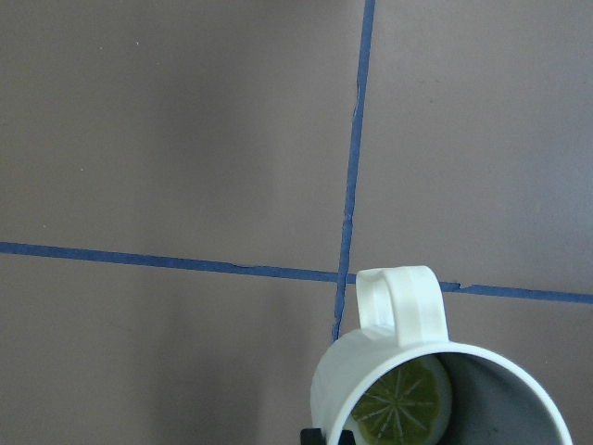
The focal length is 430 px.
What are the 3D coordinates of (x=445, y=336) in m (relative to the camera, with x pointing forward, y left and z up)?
(0.172, -0.059, -0.045)

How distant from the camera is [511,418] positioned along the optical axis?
0.17 metres

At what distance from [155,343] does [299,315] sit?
13.9cm

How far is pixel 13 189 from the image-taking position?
0.39 m

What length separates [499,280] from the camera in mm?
447

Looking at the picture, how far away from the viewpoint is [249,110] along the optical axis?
41.0 cm

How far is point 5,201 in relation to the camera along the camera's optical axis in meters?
0.39

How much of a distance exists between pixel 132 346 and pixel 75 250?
0.10 metres

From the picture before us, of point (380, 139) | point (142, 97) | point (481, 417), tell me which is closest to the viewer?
point (481, 417)

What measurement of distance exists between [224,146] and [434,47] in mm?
231

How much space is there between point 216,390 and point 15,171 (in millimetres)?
274

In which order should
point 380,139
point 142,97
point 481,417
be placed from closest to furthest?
point 481,417, point 142,97, point 380,139

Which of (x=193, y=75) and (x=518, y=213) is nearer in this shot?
(x=193, y=75)

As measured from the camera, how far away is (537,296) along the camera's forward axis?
453mm

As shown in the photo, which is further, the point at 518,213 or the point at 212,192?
the point at 518,213

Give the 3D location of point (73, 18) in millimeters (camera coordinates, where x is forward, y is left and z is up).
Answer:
(388, 202, 187)

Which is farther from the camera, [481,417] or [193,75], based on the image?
[193,75]

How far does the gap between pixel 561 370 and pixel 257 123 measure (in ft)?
1.35

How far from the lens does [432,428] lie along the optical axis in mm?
216

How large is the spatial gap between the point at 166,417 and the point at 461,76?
44.3cm

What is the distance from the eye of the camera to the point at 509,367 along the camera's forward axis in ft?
0.55

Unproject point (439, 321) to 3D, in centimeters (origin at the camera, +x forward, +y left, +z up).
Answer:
(17.2, -5.7, -3.8)

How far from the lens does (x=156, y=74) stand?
1.309ft
